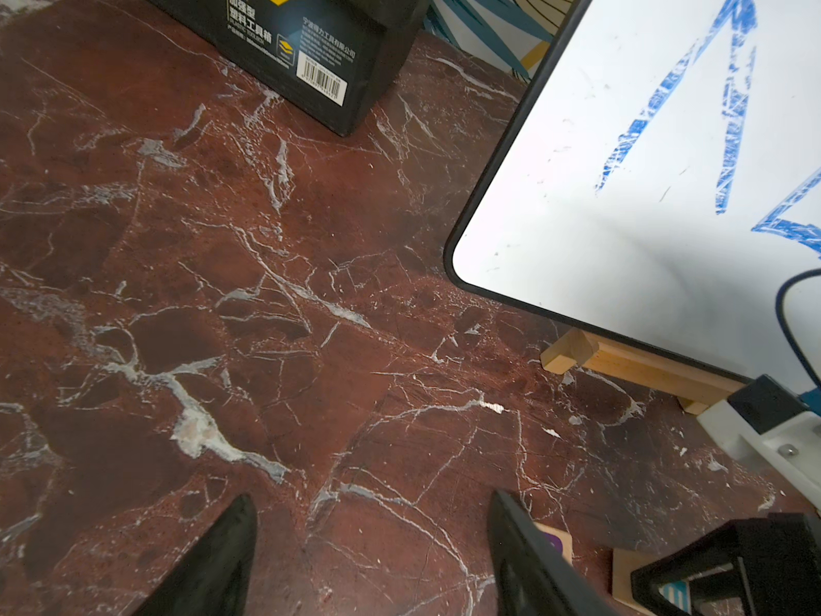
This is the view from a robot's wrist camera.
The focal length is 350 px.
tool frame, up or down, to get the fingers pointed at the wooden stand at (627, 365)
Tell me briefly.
Move the gripper down.

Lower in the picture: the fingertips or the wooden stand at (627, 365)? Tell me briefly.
In the picture, the fingertips appear lower than the wooden stand at (627, 365).

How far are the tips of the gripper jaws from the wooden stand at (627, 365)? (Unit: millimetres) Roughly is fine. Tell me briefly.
roughly 230 millimetres

